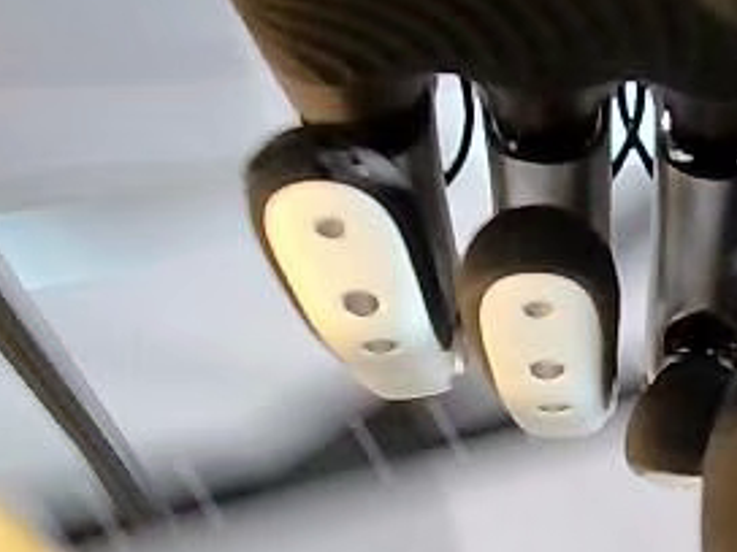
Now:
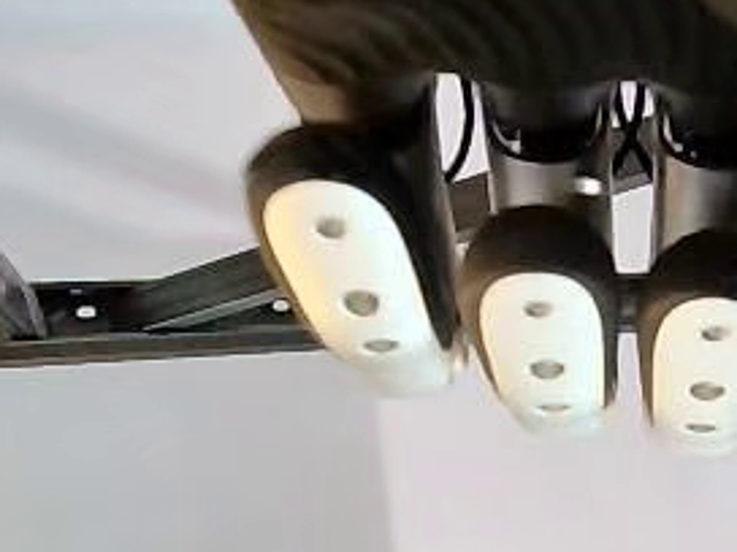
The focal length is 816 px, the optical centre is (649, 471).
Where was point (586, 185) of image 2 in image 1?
on the gripper
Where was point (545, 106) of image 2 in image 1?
on the gripper
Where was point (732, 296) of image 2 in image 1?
moved
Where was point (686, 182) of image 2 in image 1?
on the gripper
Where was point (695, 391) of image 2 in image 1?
moved
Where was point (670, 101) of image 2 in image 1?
on the gripper
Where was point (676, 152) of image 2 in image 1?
on the gripper
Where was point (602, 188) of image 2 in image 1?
on the gripper
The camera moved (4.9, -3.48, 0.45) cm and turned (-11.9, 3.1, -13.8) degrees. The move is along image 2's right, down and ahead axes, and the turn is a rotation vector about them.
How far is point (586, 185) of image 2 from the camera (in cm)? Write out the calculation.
Match in image 1: it moves with the camera, so can't triangulate
Depth ≈ 9.6 cm
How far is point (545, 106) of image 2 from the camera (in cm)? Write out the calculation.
Match in image 1: it moves with the camera, so can't triangulate
Depth ≈ 8.2 cm
